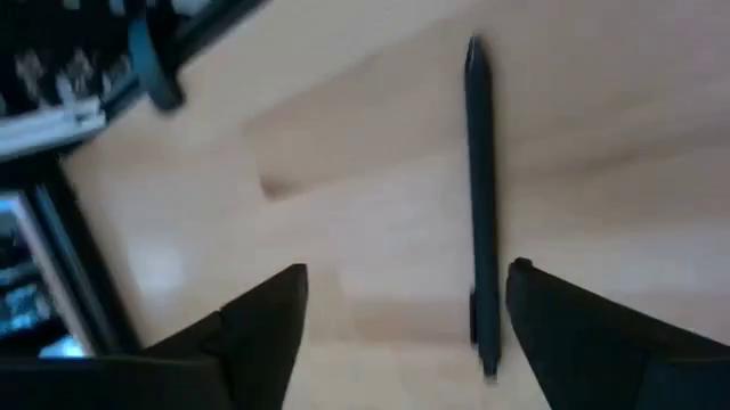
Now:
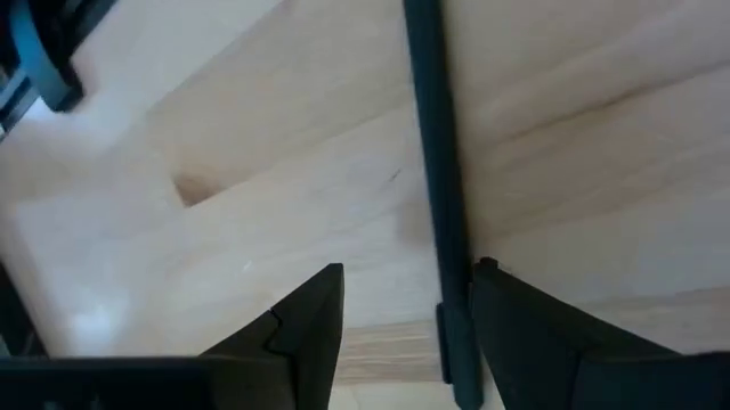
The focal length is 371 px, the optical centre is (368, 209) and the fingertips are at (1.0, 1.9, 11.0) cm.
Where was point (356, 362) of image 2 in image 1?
[395, 328]
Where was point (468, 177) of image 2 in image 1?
[502, 198]
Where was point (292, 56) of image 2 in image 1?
[370, 99]
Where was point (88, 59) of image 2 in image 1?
[192, 75]
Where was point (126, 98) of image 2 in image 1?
[223, 110]
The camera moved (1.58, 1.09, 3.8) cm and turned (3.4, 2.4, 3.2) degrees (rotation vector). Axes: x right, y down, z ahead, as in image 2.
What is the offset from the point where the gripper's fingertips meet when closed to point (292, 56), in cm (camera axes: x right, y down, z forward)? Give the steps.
Same point in image 1: (370, 99)
Lens distortion: small
Corrected for the turn = (370, 99) rotated by (-3.4, -2.4, -3.2) degrees = (349, 123)
Parallax in y = 123 - 56 = 67 px
Pixels from centre = 123 - 209 = -86 px
Depth = (focal length * move down - pixels from centre * move ahead) / parallax = (371 * 1.09 - (-86) * 3.8) / 67 = (404.39 - (-326.8)) / 67 = 731.19 / 67 = 10.9 cm
Right of the camera = (x - centre x) * depth / focal length = (292 - 368) * 10.9 / 371 = -2.2 cm
Down from the camera = (y - centre y) * depth / focal length = (56 - 209) * 10.9 / 371 = -4.5 cm
From the fingertips = (right, down, depth) - fingertips = (-2.2, -4.5, 10.9) - (1.0, 1.9, 11.0) = (-3.2, -6.4, -0.1) cm
Between the fingers? no
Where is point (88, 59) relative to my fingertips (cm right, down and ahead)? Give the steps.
Same point in image 1: (192, 75)
Lens distortion: small
Corrected for the turn = (192, 75) rotated by (-3.4, -2.4, -3.2) degrees = (169, 107)
Parallax in x = 169 - 88 = 81 px
Pixels from centre = 169 - 368 = -199 px
Depth = (focal length * move right - pixels from centre * move ahead) / parallax = (371 * 1.58 - (-199) * 3.8) / 81 = (586.18 - (-756.2)) / 81 = 1342.38 / 81 = 16.6 cm
Right of the camera: about -12.7 cm
Down from the camera: about -6.7 cm
From the fingertips = (right, down, depth) - fingertips = (-12.7, -6.7, 16.6) - (1.0, 1.9, 11.0) = (-13.7, -8.6, 5.6) cm
Between the fingers? no
